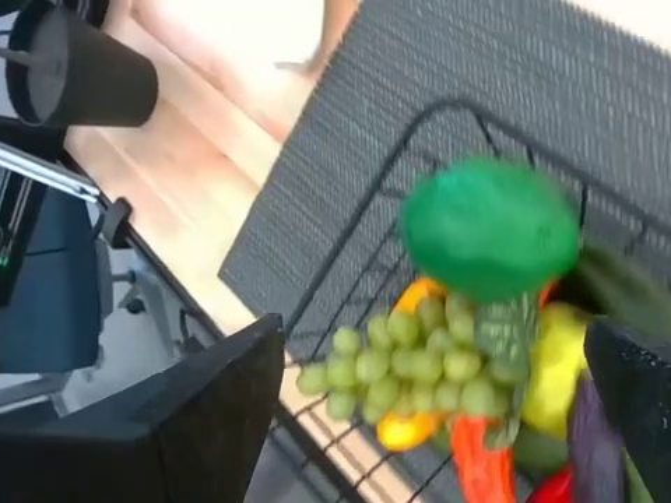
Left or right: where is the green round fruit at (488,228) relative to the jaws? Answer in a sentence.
I'm going with right.
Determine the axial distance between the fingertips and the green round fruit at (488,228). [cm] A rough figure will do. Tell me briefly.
Approx. 9 centimeters.
